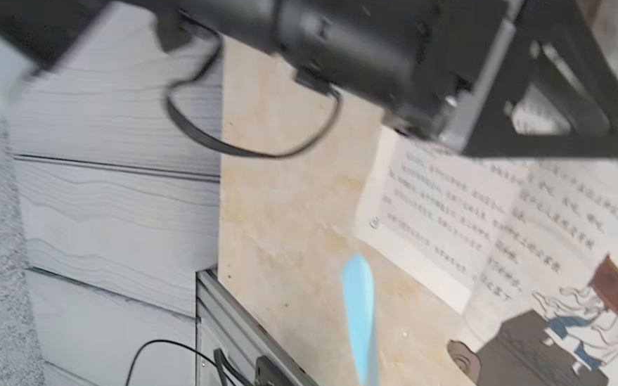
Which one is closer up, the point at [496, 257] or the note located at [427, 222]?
The point at [496, 257]
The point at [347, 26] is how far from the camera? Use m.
0.173 m
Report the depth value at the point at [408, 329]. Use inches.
13.6 in
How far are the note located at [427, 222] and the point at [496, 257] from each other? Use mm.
58 mm
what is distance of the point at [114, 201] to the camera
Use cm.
63.4 cm
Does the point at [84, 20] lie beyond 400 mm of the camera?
No
